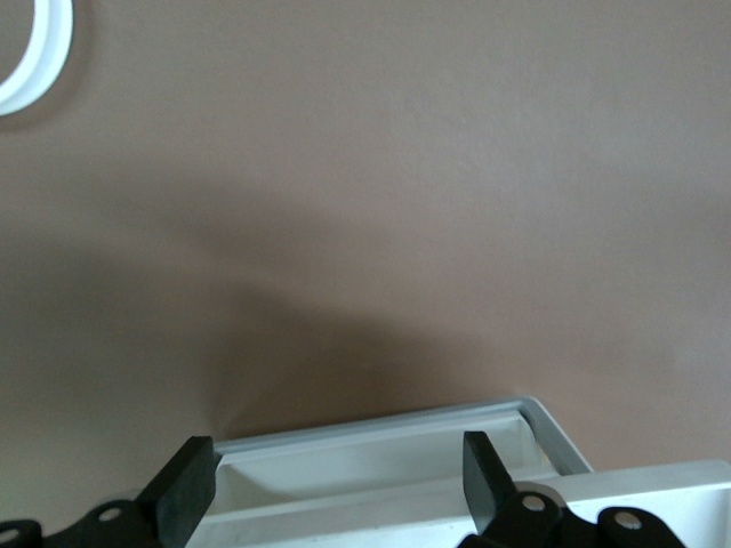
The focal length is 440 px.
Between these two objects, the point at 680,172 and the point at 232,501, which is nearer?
the point at 680,172

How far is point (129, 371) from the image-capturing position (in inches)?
14.39

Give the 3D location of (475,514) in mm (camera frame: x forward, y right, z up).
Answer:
(134, 32, -72)

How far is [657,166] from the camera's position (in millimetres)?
322

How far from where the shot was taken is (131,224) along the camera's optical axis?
0.33 m

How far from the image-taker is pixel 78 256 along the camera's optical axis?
339 millimetres

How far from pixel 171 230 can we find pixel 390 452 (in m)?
0.25

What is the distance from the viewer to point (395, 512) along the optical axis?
19.7 cm

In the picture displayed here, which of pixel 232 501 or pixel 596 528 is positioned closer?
pixel 596 528

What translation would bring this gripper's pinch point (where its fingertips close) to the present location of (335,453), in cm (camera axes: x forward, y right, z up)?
(19.9, -1.7, -8.2)

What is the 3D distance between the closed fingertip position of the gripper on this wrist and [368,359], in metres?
0.20

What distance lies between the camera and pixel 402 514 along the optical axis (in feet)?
0.64

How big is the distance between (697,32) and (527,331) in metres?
0.24

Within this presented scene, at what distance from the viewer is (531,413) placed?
34.7 centimetres

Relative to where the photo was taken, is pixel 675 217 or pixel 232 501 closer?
pixel 675 217

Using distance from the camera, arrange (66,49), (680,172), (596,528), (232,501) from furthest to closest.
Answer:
(232,501)
(680,172)
(66,49)
(596,528)

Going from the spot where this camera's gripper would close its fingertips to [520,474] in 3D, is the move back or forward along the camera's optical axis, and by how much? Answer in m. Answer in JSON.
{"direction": "forward", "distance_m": 0.142}

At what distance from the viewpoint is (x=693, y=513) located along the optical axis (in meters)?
0.19

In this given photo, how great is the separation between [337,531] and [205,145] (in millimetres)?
264

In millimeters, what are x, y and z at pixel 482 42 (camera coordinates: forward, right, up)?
(302, 78, 162)

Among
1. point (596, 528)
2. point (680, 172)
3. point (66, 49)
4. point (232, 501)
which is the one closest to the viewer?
point (596, 528)

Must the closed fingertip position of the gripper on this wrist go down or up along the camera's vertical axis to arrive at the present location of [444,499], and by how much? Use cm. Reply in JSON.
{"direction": "down", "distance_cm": 3.8}

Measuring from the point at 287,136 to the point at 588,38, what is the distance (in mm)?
220

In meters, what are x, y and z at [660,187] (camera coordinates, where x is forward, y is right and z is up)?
(0.326, 0.217, 0.068)

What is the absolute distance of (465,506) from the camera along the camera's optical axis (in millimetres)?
193

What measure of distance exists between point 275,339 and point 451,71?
0.24 meters

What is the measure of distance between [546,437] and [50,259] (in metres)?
0.40
